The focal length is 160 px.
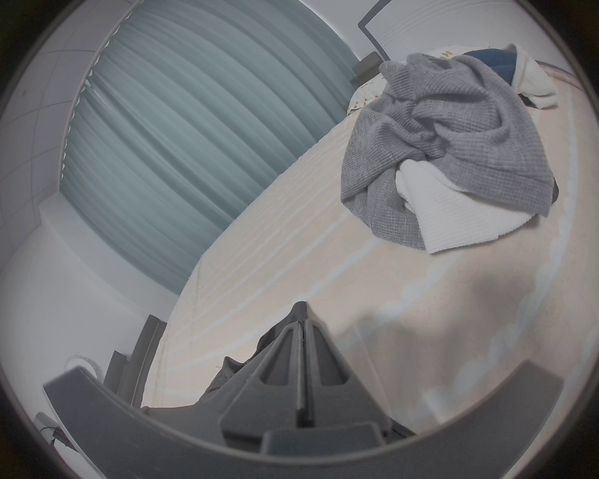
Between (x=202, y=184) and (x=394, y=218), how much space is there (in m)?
1.47

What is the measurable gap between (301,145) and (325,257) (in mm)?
1178

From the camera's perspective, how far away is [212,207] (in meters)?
1.33

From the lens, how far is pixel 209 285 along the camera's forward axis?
536 mm

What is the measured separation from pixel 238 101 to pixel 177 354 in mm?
1461

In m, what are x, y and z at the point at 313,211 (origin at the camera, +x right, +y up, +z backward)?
(0.030, 0.057, -0.330)

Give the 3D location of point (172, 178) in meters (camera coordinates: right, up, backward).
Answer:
(-1.098, 0.530, -1.125)

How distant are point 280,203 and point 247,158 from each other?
85.4 centimetres

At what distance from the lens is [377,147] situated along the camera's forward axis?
14.9 cm

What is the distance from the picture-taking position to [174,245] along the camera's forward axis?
150.2cm

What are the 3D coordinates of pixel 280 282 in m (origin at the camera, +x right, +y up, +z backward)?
(-0.031, -0.069, -0.258)

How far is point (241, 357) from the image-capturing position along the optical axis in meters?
0.20

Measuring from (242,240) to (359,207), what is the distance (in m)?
0.49

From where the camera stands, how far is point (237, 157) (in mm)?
1127

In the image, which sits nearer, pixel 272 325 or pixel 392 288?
pixel 392 288

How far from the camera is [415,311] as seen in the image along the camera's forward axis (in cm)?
10.5

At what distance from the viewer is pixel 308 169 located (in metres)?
0.58

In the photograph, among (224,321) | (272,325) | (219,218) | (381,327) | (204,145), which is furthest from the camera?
(219,218)

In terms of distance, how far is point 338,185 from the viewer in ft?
1.07

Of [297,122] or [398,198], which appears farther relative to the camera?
[297,122]

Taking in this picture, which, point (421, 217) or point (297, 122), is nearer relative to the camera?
point (421, 217)

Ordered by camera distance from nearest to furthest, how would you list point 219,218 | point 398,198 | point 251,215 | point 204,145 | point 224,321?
point 398,198 < point 224,321 < point 251,215 < point 204,145 < point 219,218

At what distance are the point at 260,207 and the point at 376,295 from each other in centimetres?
67.0
